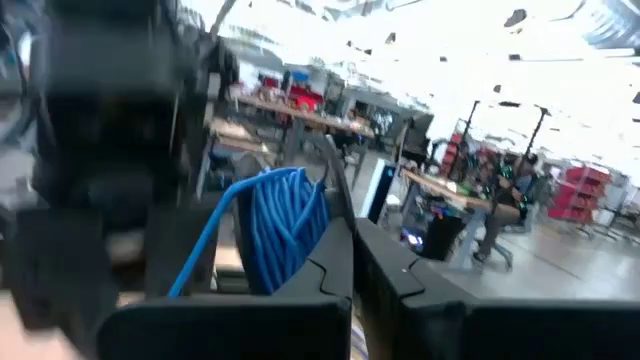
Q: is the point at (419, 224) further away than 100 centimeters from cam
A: Yes.
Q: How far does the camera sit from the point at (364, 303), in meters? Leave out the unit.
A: 0.082
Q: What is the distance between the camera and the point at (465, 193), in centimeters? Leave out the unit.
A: 296.0
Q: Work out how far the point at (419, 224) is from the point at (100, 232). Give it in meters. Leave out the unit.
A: 3.375
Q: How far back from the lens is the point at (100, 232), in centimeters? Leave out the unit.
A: 13.5
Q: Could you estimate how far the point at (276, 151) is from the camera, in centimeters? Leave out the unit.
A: 466.7
